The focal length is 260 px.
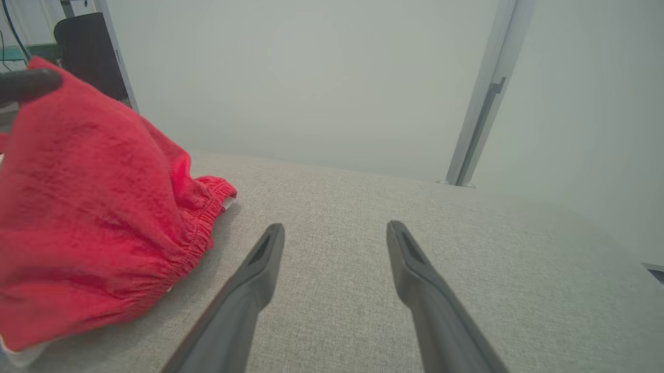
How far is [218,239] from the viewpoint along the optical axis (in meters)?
0.25

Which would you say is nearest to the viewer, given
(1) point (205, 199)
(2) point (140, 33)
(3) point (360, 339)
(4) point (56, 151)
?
(4) point (56, 151)

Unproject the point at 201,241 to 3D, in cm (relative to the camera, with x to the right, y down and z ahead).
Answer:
(-10.0, 4.3, 19.8)

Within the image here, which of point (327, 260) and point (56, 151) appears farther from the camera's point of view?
point (327, 260)

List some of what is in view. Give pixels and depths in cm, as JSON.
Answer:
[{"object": "garment", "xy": [88, 218], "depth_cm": 14.5}, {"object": "black chair", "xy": [88, 51], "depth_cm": 91.6}]

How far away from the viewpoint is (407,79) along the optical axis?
59.3 centimetres

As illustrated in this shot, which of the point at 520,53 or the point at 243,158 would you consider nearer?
the point at 243,158

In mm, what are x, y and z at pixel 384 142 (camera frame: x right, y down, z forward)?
(140, -112, 674)

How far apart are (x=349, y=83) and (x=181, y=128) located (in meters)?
0.53

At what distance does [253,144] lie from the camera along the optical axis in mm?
753

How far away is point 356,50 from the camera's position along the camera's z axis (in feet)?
1.91

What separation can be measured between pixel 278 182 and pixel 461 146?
0.50 meters

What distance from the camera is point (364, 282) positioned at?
8.50 inches

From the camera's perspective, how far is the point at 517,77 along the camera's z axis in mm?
550

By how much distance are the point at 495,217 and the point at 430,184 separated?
0.10 m

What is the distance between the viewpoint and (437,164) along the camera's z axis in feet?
2.22

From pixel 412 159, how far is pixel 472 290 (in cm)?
49.8

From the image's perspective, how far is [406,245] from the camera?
0.298ft
